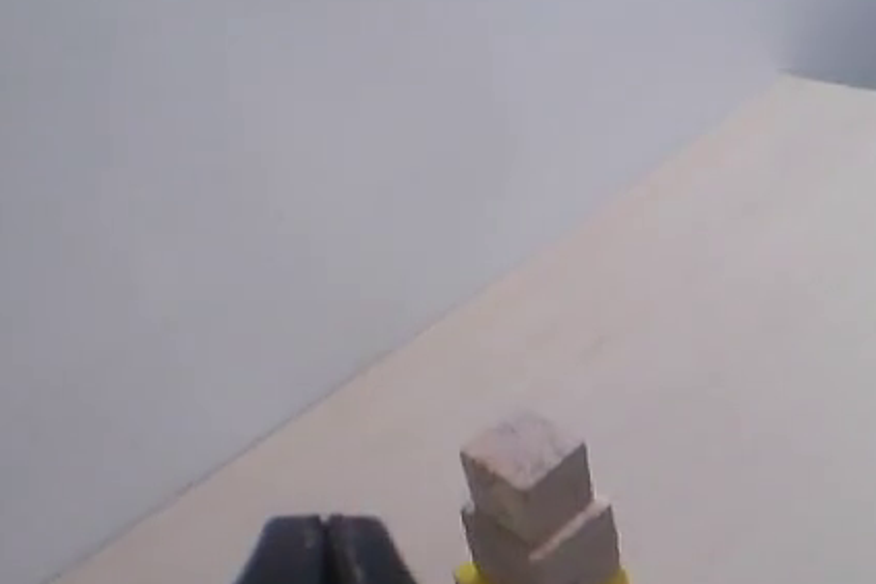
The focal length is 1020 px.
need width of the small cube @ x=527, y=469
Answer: 0.056 m
